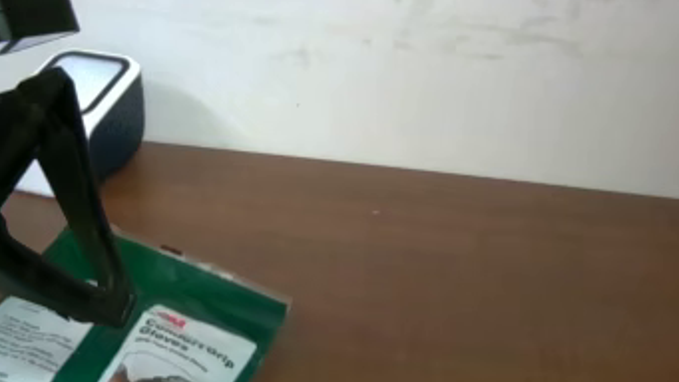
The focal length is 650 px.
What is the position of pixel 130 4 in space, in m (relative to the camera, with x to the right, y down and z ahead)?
(-0.188, -0.166, 0.587)

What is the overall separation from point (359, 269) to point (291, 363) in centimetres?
11.3

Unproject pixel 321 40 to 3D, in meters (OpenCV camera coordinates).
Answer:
(-0.016, -0.133, 0.586)

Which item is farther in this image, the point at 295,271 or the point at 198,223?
the point at 198,223

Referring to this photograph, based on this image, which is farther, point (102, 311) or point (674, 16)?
point (674, 16)

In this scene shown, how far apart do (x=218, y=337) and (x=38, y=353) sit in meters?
0.088

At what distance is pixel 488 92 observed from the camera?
592 millimetres

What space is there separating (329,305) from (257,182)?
191 mm

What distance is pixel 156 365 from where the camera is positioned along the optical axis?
0.996 feet

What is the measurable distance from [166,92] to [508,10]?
318mm

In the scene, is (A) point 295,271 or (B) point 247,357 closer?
(B) point 247,357

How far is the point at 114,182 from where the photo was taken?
0.553 m

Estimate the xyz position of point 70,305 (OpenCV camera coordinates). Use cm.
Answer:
(-8.2, 3.5, 19.3)

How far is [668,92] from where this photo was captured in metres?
0.577

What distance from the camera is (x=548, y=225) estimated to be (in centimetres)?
54.6

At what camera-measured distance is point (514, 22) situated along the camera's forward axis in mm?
565

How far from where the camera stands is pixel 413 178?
0.613m

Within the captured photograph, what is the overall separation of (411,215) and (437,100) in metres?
0.122

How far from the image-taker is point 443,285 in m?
0.450

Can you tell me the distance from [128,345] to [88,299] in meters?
0.123

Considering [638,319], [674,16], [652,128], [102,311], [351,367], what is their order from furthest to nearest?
1. [652,128]
2. [674,16]
3. [638,319]
4. [351,367]
5. [102,311]

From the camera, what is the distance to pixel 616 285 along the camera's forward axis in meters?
0.470

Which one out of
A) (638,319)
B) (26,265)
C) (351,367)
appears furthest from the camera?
(638,319)
